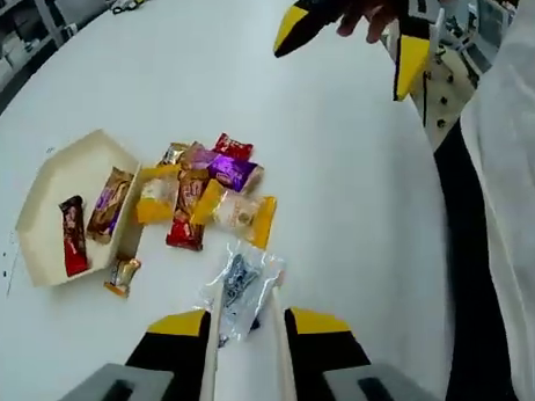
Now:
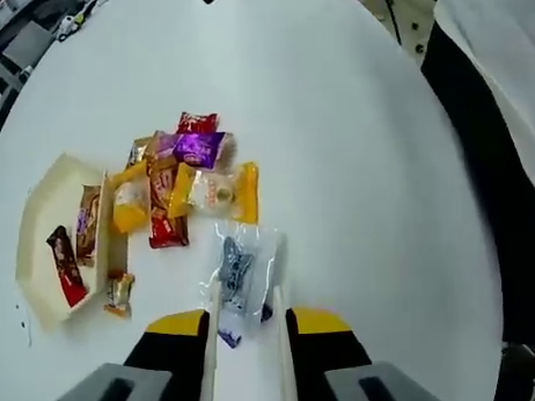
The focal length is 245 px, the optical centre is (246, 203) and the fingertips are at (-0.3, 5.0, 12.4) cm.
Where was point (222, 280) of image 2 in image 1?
[225, 289]
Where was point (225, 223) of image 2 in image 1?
[238, 241]
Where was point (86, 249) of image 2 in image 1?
[101, 226]
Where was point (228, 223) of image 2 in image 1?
[241, 242]
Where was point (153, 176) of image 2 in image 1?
[183, 182]
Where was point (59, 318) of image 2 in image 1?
[53, 282]
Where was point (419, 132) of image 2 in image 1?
[416, 213]
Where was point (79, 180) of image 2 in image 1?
[109, 160]
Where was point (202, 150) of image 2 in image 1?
[234, 173]
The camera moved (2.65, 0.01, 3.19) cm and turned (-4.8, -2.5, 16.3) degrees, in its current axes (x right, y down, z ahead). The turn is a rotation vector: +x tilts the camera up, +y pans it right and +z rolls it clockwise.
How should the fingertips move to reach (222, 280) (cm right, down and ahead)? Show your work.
In image 1: (225, 289)
Lens distortion: small
Corrected for the turn = (225, 289) rotated by (4.8, 2.5, -16.3) degrees = (257, 268)
Shift in x = 257 − 222 = 35 px
Pixels from centre = 257 − 246 = 11 px
Depth = (focal length × move right − pixels from centre × move ahead) ÷ shift = (245 × 2.65 − 11 × 3.19) ÷ 35 = (649.25 − 35.09) ÷ 35 = 614.16 ÷ 35 = 17.5 cm
Right of the camera ≈ -1.8 cm
Down from the camera ≈ 5.8 cm
Offset = (right, down, depth) − fingertips = (-1.8, 5.8, 17.5) − (-0.3, 5.0, 12.4) = (-1.5, 0.8, 5.1) cm
Would the fingertips close on that exact spot? no
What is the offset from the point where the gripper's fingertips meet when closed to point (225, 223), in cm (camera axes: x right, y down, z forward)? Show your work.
In image 1: (238, 241)
Lens distortion: small
Corrected for the turn = (238, 241) rotated by (4.8, 2.5, -16.3) degrees = (257, 220)
Shift in x = 257 − 225 = 32 px
Pixels from centre = 257 − 246 = 11 px
Depth = (focal length × move right − pixels from centre × move ahead) ÷ shift = (245 × 2.65 − 11 × 3.19) ÷ 32 = (649.25 − 35.09) ÷ 32 = 614.16 ÷ 32 = 19.2 cm
Right of the camera = (x − centre x) × depth ÷ focal length = (225 − 246) × 19.2 ÷ 245 = -1.6 cm
Down from the camera = (y − centre y) × depth ÷ focal length = (223 − 203) × 19.2 ÷ 245 = 1.6 cm
Offset = (right, down, depth) − fingertips = (-1.6, 1.6, 19.2) − (-0.3, 5.0, 12.4) = (-1.3, -3.4, 6.8) cm
Would the fingertips close on that exact spot? no
